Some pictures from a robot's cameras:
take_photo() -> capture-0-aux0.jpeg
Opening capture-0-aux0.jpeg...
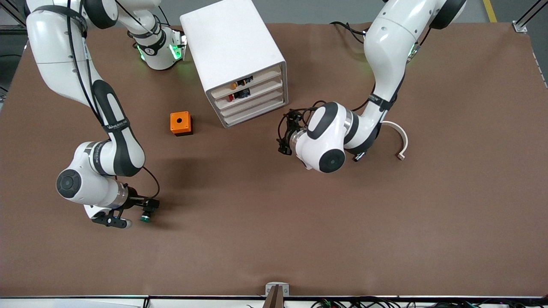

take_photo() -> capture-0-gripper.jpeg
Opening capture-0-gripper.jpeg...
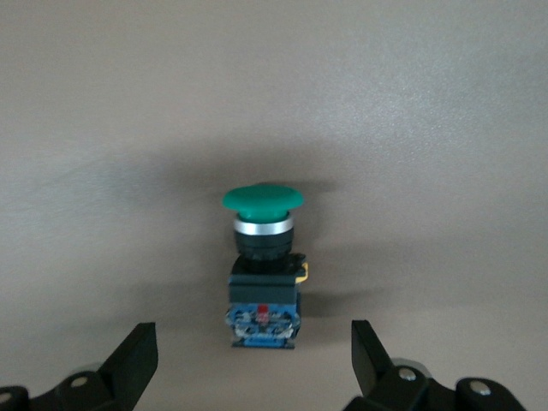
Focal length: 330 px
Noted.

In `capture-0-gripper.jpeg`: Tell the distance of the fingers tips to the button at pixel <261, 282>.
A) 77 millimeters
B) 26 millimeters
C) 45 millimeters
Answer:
B
